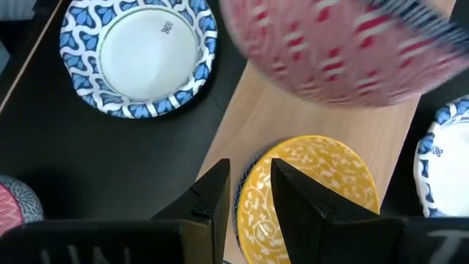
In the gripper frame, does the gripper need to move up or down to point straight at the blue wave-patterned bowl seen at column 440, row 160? down
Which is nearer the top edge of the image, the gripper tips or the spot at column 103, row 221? the gripper tips
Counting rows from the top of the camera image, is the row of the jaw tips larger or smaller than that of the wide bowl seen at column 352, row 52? larger
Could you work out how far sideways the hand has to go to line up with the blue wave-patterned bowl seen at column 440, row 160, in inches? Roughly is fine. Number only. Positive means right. 10
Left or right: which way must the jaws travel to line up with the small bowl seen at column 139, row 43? left
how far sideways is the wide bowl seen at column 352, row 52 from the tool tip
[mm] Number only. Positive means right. 32
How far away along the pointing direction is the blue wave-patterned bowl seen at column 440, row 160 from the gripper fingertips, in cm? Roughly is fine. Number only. 18
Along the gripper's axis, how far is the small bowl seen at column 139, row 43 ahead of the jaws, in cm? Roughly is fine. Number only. 24
